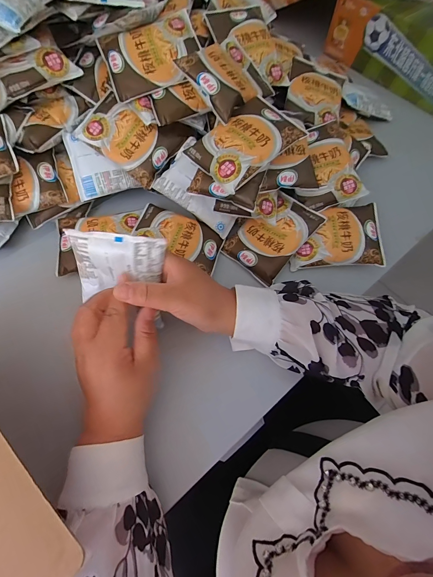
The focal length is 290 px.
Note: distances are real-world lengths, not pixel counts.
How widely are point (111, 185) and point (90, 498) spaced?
1.246 feet

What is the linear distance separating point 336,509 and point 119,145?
489 millimetres

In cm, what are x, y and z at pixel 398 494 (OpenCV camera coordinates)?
(13.7, 15.6, 21.5)

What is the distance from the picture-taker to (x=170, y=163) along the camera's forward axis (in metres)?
0.430

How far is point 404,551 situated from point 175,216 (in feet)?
1.366

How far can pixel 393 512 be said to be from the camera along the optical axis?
0.212 m

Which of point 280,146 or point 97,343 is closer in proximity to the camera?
point 97,343

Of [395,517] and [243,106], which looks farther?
[243,106]

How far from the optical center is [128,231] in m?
0.422

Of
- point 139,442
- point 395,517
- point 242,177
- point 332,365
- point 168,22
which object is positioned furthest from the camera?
point 168,22

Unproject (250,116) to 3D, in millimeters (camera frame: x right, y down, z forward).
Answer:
(44, -226, 373)

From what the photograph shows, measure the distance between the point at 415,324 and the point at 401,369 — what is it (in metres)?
0.053

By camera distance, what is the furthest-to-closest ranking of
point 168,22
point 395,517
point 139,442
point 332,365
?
1. point 168,22
2. point 332,365
3. point 139,442
4. point 395,517

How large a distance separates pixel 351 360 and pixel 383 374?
40 mm

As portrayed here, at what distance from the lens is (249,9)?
0.445m

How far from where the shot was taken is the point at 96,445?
26.3 centimetres

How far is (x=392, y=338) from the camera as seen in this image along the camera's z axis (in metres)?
0.308

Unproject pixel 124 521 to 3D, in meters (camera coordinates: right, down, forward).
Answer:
(-0.078, 0.199, 0.243)

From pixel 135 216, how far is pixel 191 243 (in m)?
0.107

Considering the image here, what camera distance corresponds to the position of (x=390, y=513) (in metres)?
0.212

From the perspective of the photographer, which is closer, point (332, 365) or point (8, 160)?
point (332, 365)

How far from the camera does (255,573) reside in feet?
0.755

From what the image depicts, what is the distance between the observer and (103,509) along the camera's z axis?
0.790 ft
